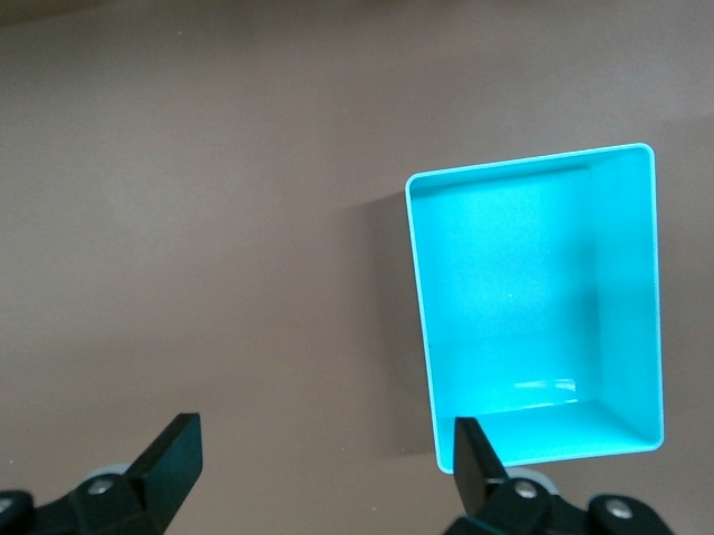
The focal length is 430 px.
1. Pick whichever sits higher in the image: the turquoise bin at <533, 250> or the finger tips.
the turquoise bin at <533, 250>
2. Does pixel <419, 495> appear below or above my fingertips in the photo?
below
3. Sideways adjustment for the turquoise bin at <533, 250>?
right by 9.0 in
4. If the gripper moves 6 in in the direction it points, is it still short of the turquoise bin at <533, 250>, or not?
yes
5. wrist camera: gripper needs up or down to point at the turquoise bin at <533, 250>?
up
